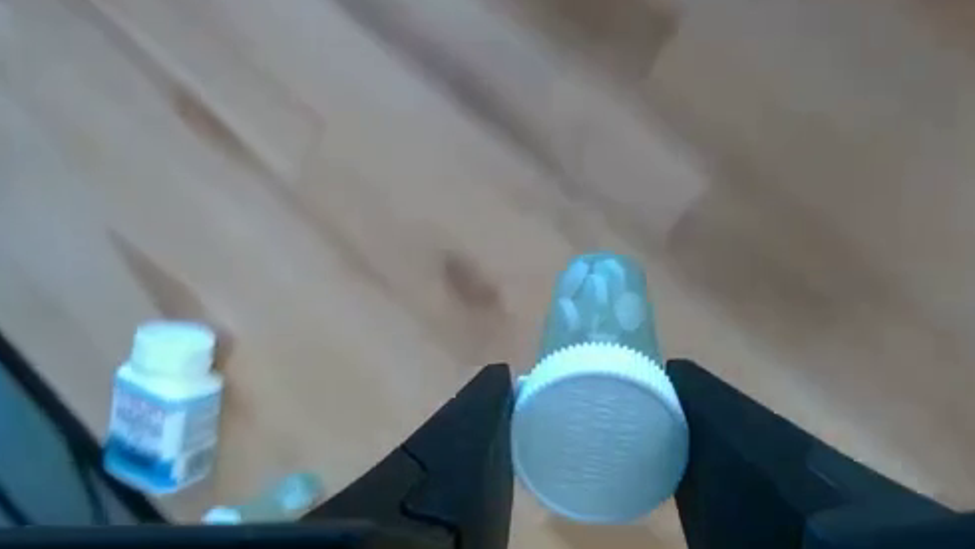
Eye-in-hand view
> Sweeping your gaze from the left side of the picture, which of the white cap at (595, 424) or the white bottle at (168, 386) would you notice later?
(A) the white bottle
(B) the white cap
B
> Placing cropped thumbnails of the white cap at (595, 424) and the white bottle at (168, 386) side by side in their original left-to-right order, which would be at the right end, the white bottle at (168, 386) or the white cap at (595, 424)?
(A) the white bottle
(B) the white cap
B
